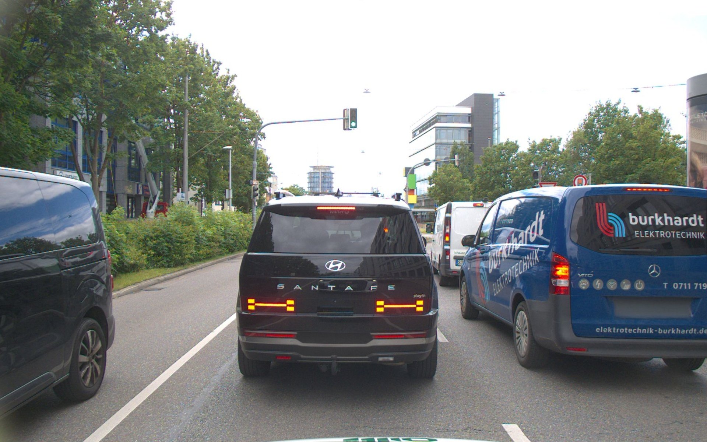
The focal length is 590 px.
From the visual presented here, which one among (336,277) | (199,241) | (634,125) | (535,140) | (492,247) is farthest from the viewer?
(535,140)

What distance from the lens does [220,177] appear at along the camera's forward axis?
5226 centimetres

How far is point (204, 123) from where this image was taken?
42088 mm

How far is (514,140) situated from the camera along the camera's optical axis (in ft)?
214

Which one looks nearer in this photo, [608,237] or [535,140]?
[608,237]

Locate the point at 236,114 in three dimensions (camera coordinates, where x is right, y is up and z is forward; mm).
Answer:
(-10004, 7989, 48535)

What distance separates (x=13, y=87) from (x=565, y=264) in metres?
18.8

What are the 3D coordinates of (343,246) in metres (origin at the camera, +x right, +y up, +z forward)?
(-0.13, -0.23, 4.90)

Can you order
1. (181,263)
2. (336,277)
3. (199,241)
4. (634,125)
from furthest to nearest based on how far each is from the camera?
1. (634,125)
2. (199,241)
3. (181,263)
4. (336,277)

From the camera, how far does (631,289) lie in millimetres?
5419

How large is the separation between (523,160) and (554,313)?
56298 millimetres

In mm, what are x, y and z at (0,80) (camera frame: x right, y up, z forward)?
(-10233, 3709, 16967)

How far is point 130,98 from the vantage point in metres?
27.5

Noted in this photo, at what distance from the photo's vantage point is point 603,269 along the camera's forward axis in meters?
5.43

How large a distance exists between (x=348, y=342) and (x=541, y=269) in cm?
231

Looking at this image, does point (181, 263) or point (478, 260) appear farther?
point (181, 263)

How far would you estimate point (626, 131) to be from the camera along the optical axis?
4621 centimetres

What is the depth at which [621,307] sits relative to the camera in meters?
5.47

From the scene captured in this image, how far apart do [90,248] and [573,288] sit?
4.36m

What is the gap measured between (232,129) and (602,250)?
43.0 m

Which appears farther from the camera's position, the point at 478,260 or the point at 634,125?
the point at 634,125

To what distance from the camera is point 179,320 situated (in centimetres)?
942

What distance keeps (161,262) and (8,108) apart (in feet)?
23.0
